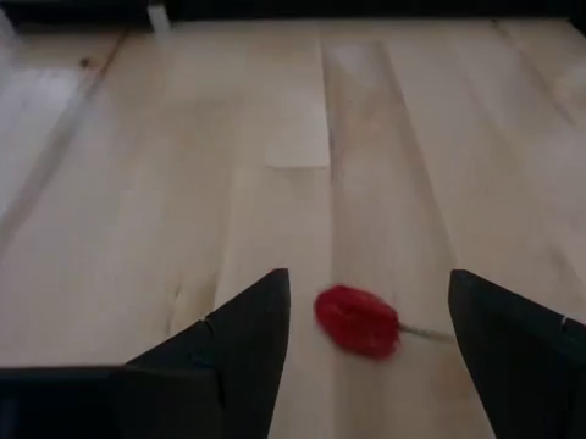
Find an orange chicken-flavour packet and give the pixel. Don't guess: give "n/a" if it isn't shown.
n/a

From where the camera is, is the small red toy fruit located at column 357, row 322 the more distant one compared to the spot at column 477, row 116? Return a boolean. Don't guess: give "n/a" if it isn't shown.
false

